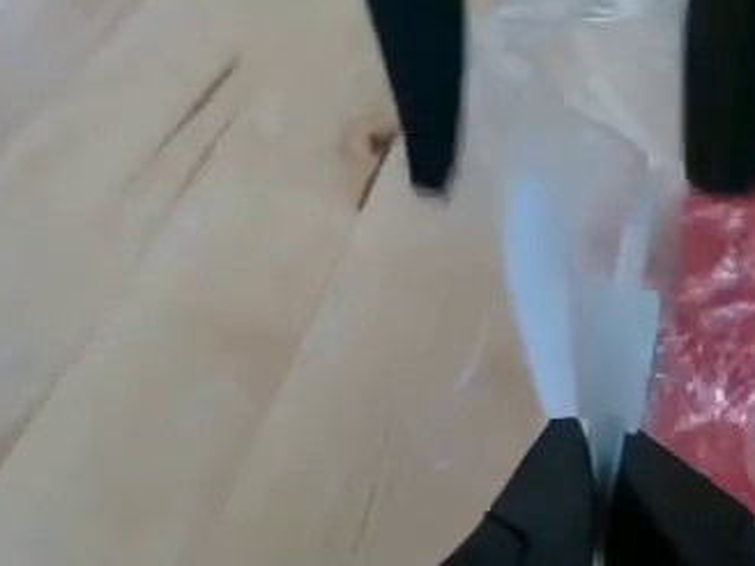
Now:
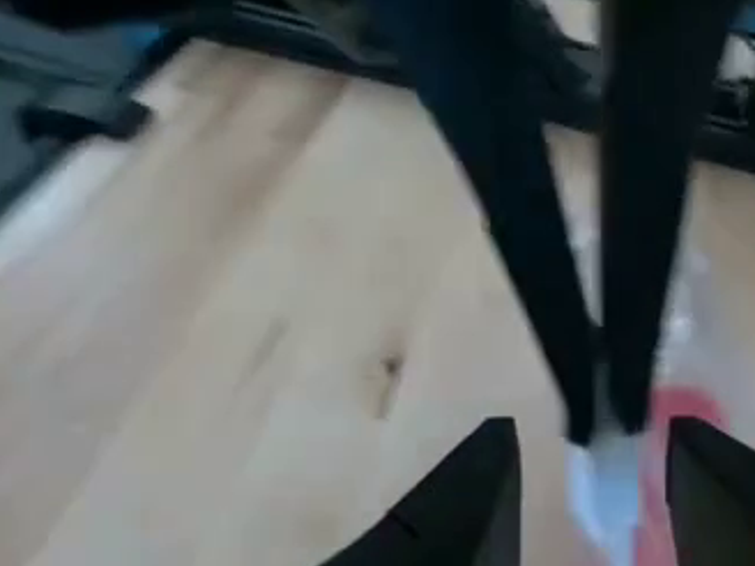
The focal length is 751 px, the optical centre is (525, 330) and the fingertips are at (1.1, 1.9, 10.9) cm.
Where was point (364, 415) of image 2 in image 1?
[340, 201]
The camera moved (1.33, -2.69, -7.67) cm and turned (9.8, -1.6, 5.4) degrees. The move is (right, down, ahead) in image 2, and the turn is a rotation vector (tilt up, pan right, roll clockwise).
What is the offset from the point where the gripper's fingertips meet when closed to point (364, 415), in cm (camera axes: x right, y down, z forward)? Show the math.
Match in image 1: (340, 201)
Lens distortion: small
Corrected for the turn = (340, 201) rotated by (-9.8, 1.6, -5.4) degrees = (359, 348)
Disparity in y = 348 - 415 = -67 px
Pixels from centre = 348 - 330 = 18 px
Depth = (focal length * move down - pixels from centre * move ahead) / disparity = (751 * (-2.69) - 18 * (-7.67)) / (-67) = (-2020.19 - (-138.06)) / (-67) = -1882.13 / (-67) = 28.1 cm
Right of the camera = (x - centre x) * depth / focal length = (364 - 525) * 28.1 / 751 = -6.0 cm
Down from the camera = (y - centre y) * depth / focal length = (415 - 330) * 28.1 / 751 = 3.2 cm
Offset = (right, down, depth) - fingertips = (-6.0, 3.2, 28.1) - (1.1, 1.9, 10.9) = (-7.1, 1.3, 17.2) cm
Between the fingers? no
